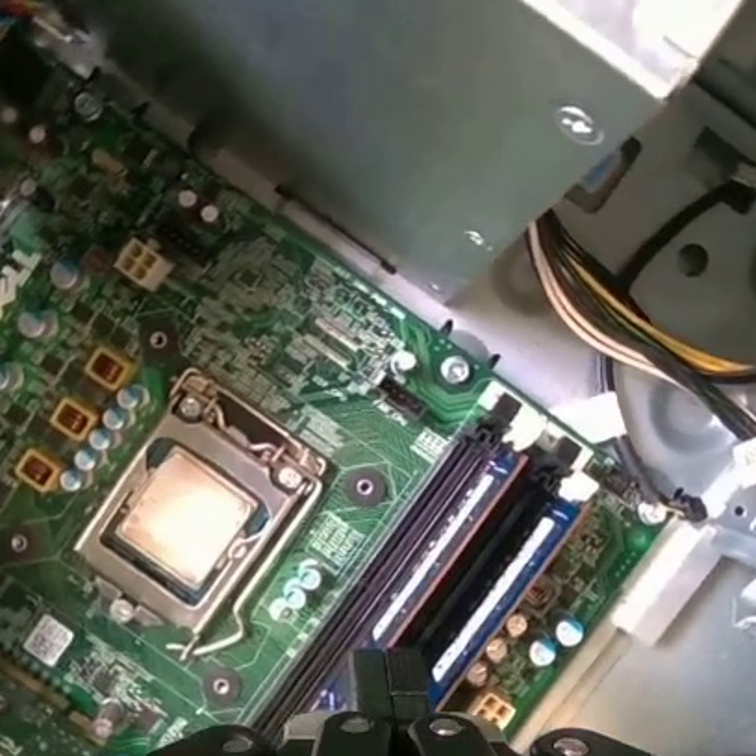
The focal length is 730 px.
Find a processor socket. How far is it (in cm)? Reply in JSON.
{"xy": [189, 529], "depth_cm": 21.5}
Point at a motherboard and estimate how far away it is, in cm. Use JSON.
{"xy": [149, 464], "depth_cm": 21.5}
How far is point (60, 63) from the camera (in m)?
0.210
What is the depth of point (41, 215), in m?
0.215
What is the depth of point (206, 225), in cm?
21.3
